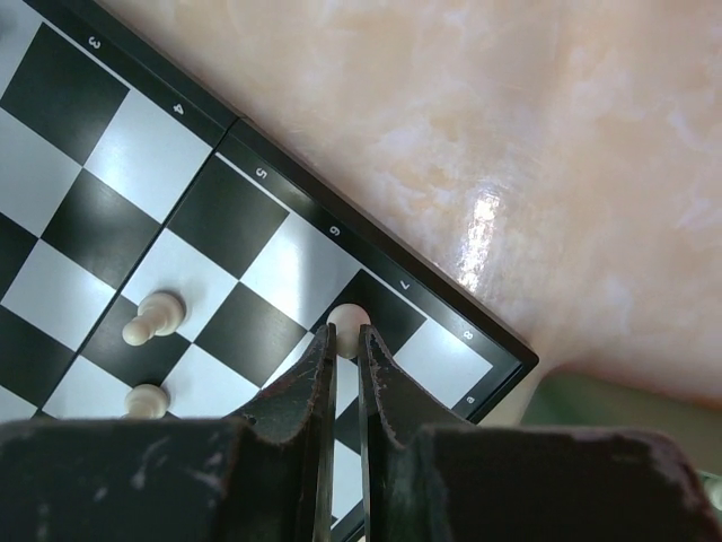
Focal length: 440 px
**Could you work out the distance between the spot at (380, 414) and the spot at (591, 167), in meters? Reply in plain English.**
The 3D distance between the spot at (380, 414) and the spot at (591, 167) comes to 0.137 meters.

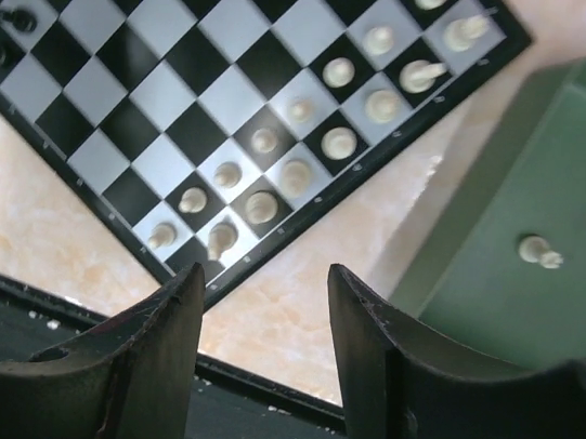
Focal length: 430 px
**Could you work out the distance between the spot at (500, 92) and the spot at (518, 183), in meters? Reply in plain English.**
The 3D distance between the spot at (500, 92) and the spot at (518, 183) comes to 0.060 meters.

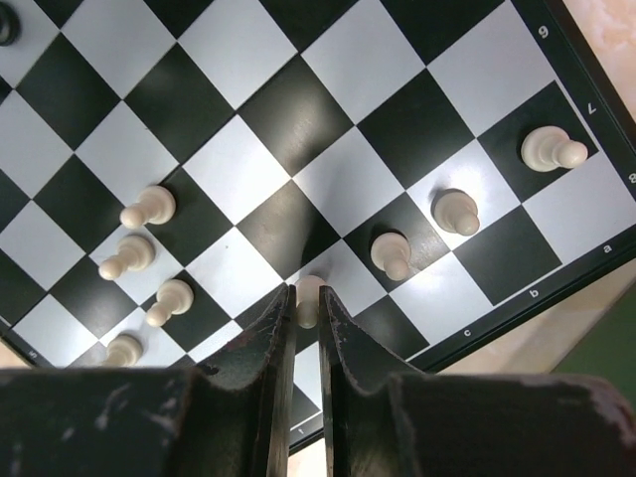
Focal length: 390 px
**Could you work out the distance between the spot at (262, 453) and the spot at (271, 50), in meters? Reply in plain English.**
The 3D distance between the spot at (262, 453) and the spot at (271, 50) comes to 0.128 meters.

